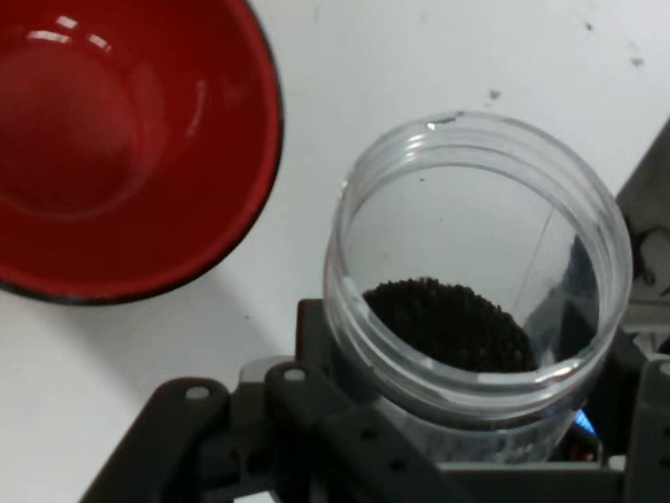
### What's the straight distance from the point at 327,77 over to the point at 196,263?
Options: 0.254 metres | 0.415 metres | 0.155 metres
0.155 metres

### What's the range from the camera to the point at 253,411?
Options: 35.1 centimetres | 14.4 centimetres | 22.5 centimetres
14.4 centimetres

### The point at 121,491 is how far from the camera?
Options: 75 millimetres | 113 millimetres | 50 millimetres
113 millimetres

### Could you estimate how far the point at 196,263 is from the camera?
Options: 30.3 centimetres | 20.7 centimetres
30.3 centimetres

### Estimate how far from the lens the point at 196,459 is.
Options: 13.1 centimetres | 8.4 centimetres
13.1 centimetres

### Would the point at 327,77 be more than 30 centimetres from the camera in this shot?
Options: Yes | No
Yes

